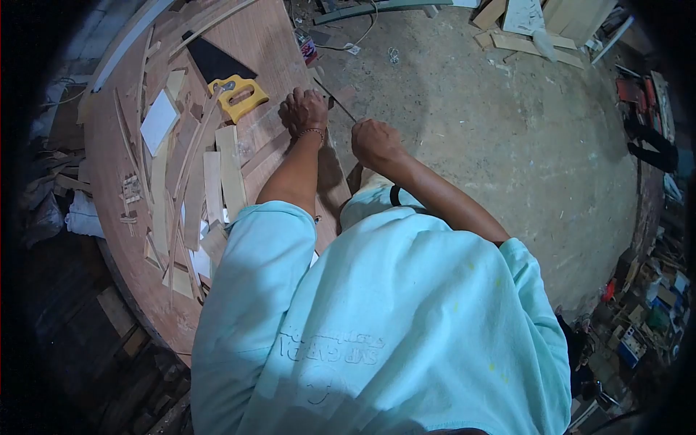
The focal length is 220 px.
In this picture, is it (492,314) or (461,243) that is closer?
(492,314)

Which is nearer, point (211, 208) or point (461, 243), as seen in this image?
point (461, 243)

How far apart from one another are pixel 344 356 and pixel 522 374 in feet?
0.513

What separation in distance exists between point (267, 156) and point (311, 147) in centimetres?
17.1

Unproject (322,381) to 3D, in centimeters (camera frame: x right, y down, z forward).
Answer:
(-2.4, 10.2, 11.7)

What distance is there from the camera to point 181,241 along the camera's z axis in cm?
50.4

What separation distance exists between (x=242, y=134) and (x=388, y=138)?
1.135 ft

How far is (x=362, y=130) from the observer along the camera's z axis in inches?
11.89

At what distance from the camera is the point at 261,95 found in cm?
38.4

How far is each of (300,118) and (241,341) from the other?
389 mm

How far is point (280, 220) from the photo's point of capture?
0.207 metres

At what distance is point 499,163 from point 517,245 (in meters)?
1.225

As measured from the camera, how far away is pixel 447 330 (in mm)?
164

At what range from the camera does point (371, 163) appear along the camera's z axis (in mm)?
287

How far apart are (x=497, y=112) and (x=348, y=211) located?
4.116ft

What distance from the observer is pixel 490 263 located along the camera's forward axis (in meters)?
0.201

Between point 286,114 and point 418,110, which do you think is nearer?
point 286,114

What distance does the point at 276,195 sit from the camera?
239mm

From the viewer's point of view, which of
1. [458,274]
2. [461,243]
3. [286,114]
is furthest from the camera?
[286,114]

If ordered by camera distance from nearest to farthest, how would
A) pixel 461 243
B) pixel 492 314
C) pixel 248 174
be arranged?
pixel 492 314 → pixel 461 243 → pixel 248 174

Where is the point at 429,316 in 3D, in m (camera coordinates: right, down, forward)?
(0.056, 0.075, 0.166)

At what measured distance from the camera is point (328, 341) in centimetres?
13.4

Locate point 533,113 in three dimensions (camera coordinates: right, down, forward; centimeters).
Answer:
(117.5, -75.7, 102.5)
